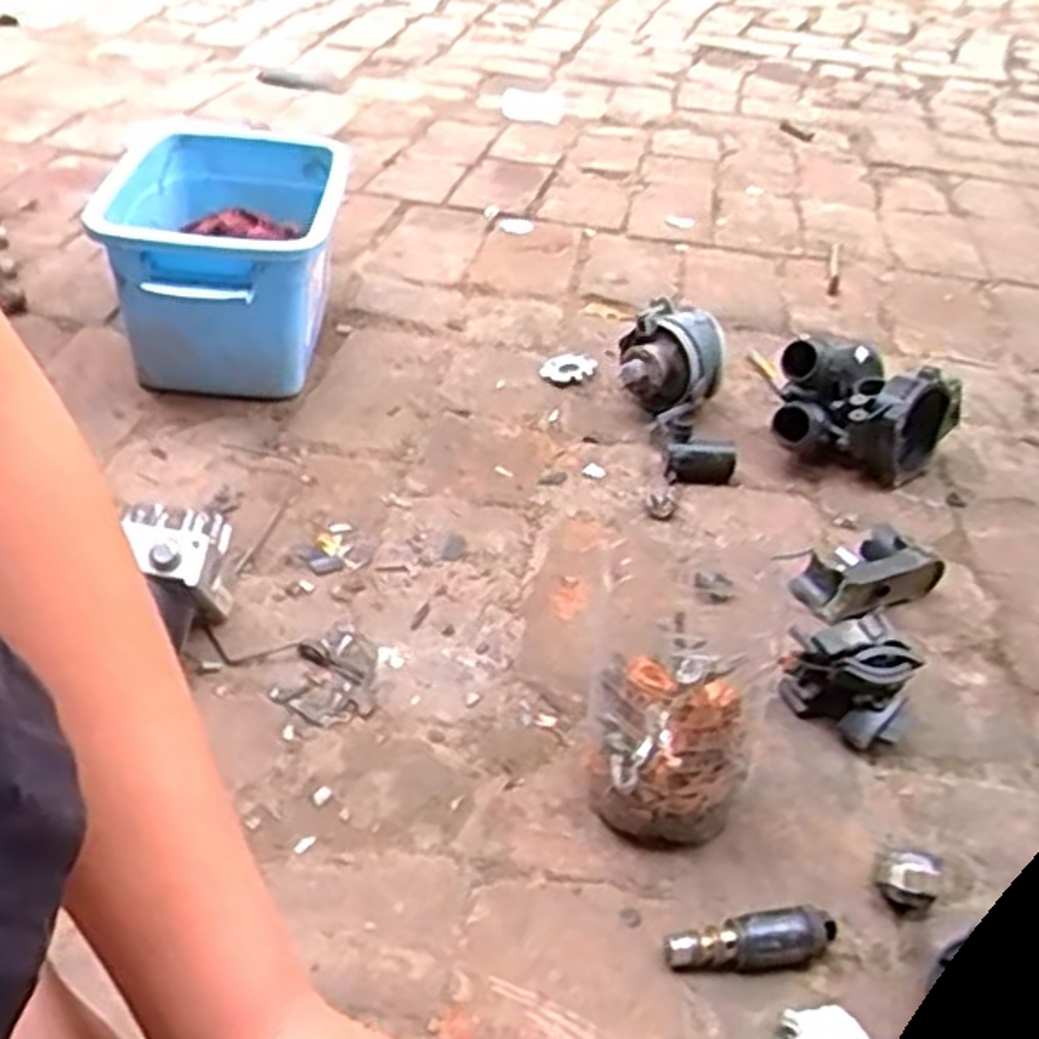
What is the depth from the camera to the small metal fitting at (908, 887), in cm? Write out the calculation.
Edge pixels: (874, 883), (941, 883)
Physical size across the line of sight ≈ 3.6 cm
Size in pixels = 941 - 874 = 67 px
Focal length ≈ 1050 px
Distance from the camera = focal length × physical size / size in pixels = 1050 × 3.6 / 67 = 56.4 cm
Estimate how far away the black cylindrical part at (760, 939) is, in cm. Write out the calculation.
Edge pixels: (663, 954), (837, 932)
Physical size across the line of sight ≈ 9.0 cm
Size in pixels = √((837 - 663)² + (954 - 932)²) = 175 px
Distance from the camera = focal length × physical size / size in pixels = 1050 × 9.0 / 175 = 54.0 cm
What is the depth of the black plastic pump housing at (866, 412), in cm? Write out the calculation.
Edge pixels: (779, 365), (958, 424)
Physical size across the line of sight ≈ 15.6 cm
Size in pixels = √((958 - 779)² + (424 - 365)²) = 188 px
Distance from the camera = focal length × physical size / size in pixels = 1050 × 15.6 / 188 = 87.1 cm
